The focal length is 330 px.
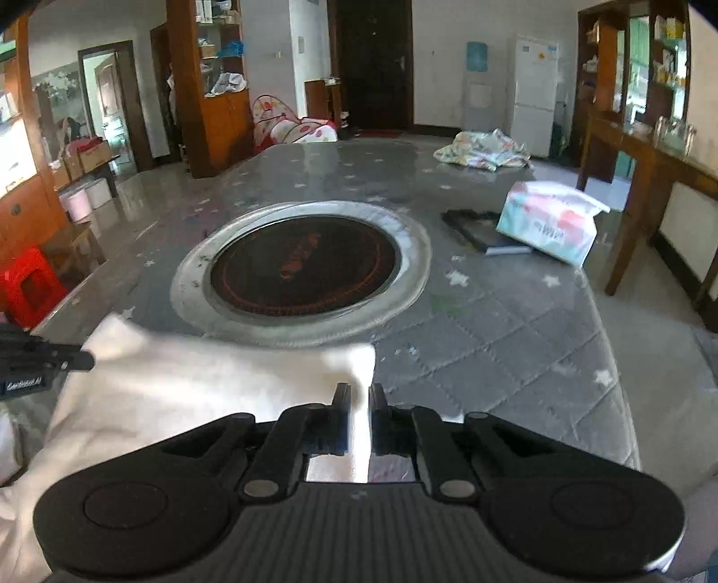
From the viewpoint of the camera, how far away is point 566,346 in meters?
0.262

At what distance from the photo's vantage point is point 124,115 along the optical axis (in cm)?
318.4

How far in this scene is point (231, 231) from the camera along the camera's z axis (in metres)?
0.463

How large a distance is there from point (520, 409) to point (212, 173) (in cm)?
349.5

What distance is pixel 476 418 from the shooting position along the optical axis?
0.086 meters

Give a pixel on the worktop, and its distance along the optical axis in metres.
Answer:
(516, 341), 0.273 metres

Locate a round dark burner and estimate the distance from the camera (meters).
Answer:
(305, 269), 0.376 meters

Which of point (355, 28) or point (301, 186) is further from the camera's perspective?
point (355, 28)

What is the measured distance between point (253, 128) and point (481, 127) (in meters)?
2.724

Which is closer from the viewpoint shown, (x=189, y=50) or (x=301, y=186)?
(x=301, y=186)

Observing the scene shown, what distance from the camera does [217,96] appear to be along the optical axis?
2.633 meters

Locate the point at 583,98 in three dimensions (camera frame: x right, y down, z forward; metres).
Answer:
(2.660, -2.499, 2.657)

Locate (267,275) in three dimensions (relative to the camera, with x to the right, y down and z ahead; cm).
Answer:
(-10.4, -4.0, 37.3)

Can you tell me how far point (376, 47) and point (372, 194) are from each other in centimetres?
414.1

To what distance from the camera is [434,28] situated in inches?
112.20

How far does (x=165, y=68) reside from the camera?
286.9 cm

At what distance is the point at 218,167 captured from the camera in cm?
298.4

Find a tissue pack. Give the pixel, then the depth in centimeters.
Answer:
[550, 222], 33.8 centimeters

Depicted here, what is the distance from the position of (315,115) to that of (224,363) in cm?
389.2

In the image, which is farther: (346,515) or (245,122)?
(245,122)
